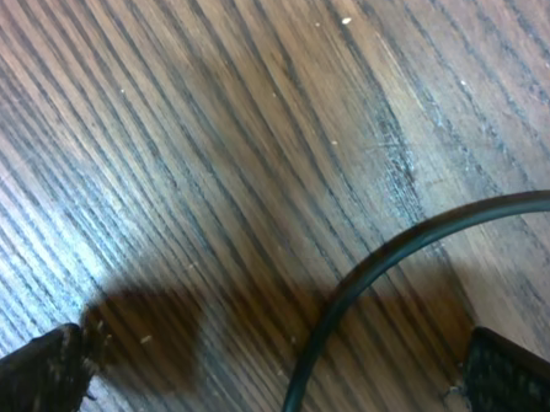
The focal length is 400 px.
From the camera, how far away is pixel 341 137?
0.090 meters

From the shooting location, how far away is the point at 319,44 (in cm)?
8.6

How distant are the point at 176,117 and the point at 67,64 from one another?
0.088 ft

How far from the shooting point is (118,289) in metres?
0.098

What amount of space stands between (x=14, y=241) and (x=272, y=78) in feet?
0.239

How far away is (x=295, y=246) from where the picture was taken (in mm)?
94

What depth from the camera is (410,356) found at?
9.8 cm

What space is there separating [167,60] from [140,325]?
63 mm

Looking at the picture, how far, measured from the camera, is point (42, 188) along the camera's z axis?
0.308 feet

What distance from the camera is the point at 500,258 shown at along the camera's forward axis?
0.094m

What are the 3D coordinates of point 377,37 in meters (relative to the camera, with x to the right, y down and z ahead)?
(0.022, -0.037, 0.086)

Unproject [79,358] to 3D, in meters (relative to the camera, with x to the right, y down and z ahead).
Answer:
(-0.044, 0.034, 0.090)

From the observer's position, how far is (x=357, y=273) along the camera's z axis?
0.095m

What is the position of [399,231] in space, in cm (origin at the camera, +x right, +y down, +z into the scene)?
(2.9, 0.6, 9.3)

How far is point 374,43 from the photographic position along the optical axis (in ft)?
0.282

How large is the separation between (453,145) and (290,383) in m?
0.069
